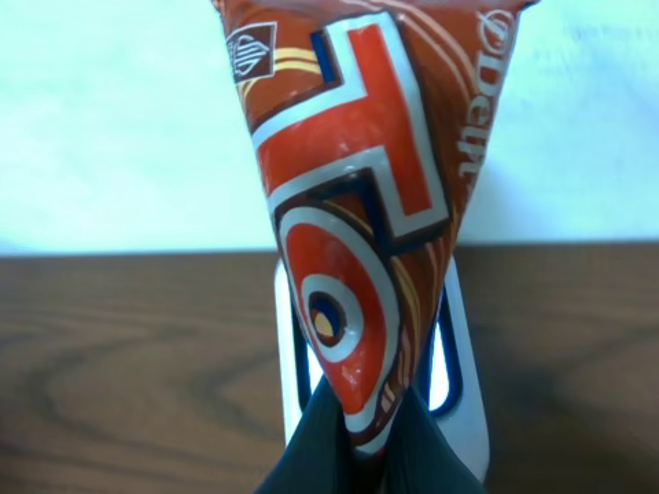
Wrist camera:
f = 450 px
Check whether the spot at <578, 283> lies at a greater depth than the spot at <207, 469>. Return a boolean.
True
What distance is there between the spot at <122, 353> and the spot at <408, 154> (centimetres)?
Around 28.8 centimeters
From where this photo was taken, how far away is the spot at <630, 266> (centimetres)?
Around 29.4 centimeters
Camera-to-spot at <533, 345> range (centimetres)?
Around 27.0 centimeters
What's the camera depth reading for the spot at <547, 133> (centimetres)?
Around 24.0 centimeters
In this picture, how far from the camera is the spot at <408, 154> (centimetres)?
Around 6.8 centimeters
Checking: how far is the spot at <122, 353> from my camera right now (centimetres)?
Around 30.1 centimeters
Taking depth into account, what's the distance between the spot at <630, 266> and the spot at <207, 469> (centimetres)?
Around 30.0 centimeters
